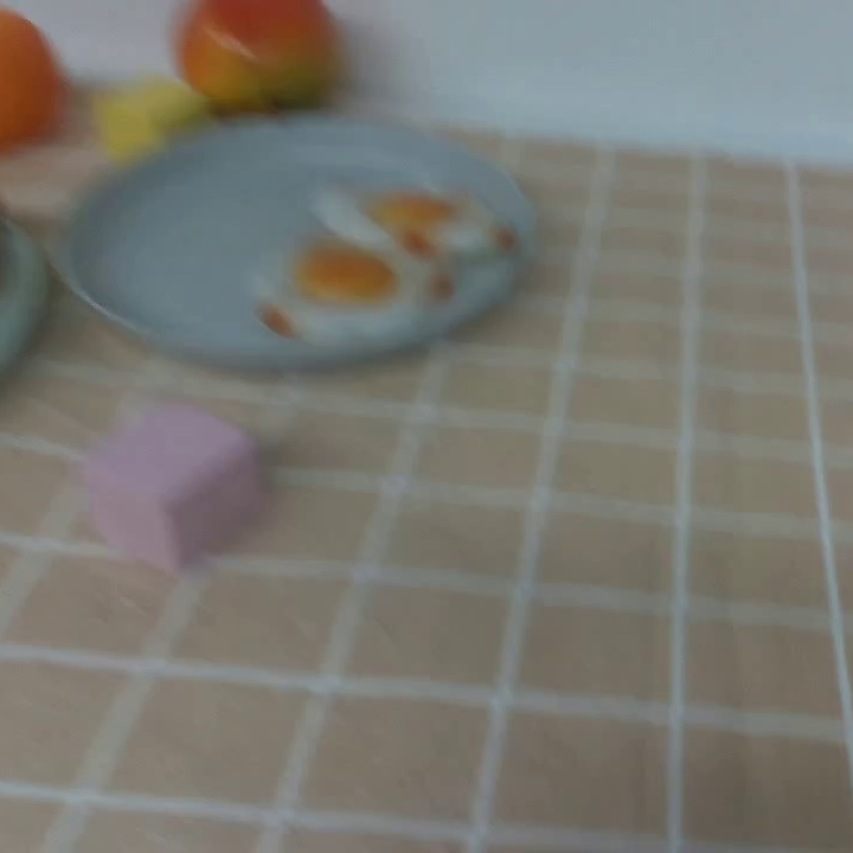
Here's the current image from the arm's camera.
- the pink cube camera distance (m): 0.303
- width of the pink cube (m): 0.053
